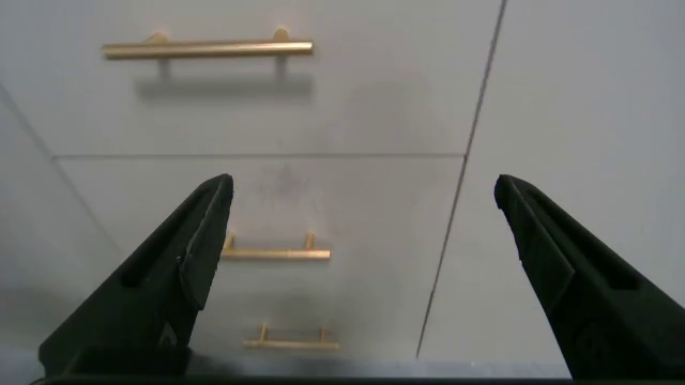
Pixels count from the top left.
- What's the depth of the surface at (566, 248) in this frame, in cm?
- about 8.6cm
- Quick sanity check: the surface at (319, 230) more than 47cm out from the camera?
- nope
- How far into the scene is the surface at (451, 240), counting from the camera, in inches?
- about 14.6in
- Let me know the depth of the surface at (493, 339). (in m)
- about 0.541m
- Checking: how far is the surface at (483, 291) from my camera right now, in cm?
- about 44.0cm
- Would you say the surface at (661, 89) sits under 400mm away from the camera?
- yep
